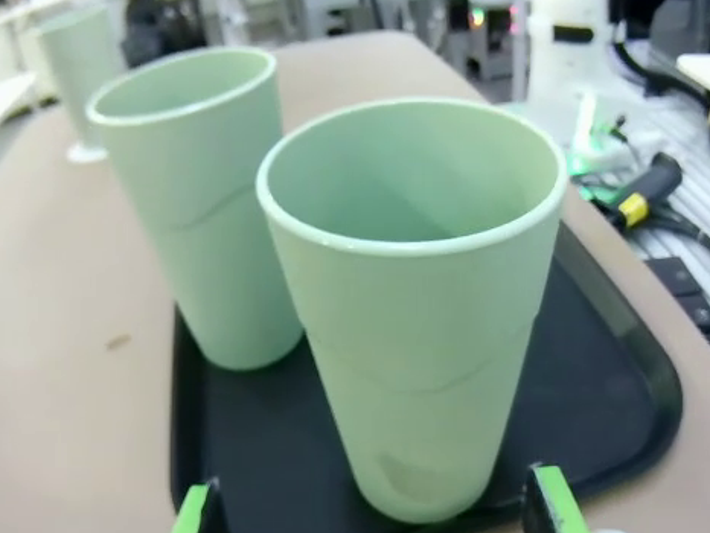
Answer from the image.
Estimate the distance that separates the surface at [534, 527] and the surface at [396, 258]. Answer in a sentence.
My estimate is 7.1 cm.

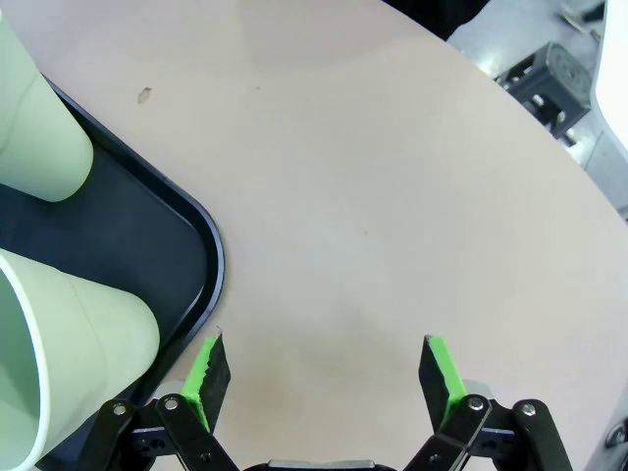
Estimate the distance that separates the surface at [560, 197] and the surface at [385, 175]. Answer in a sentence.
My estimate is 19.5 cm.

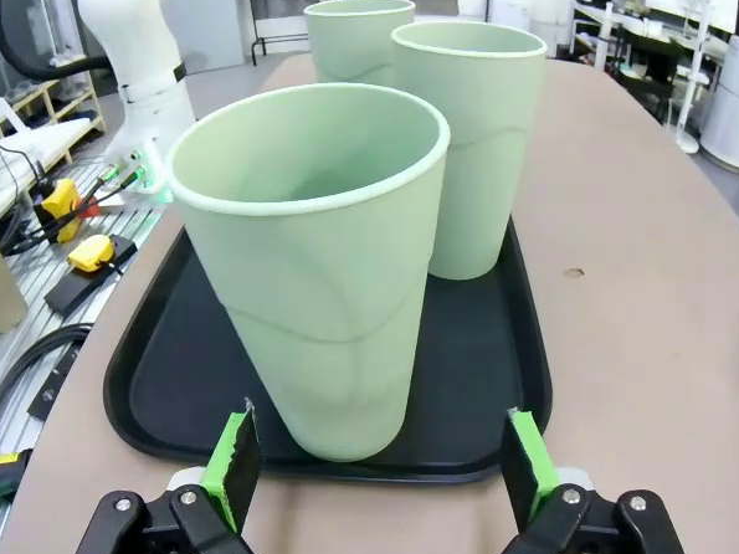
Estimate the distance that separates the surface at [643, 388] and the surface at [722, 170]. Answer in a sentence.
My estimate is 287.1 cm.

